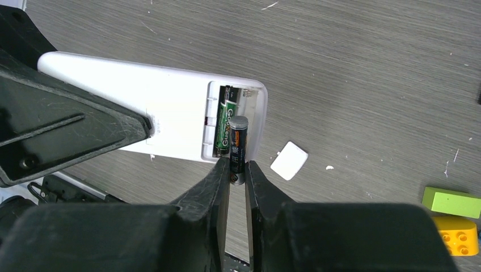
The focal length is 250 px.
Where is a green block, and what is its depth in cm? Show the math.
Location: (446, 201)
Edges: (450, 213), (454, 191)
Span in pixels = √((454 − 450)² + (213 − 191)²) = 22 px
Real span ≈ 2.7 cm
Distance = focal length × real span / span in pixels = 250 × 2.7 / 22 = 30.7 cm
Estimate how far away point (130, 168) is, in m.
0.418
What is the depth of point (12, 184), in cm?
13.3
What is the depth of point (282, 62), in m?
0.346
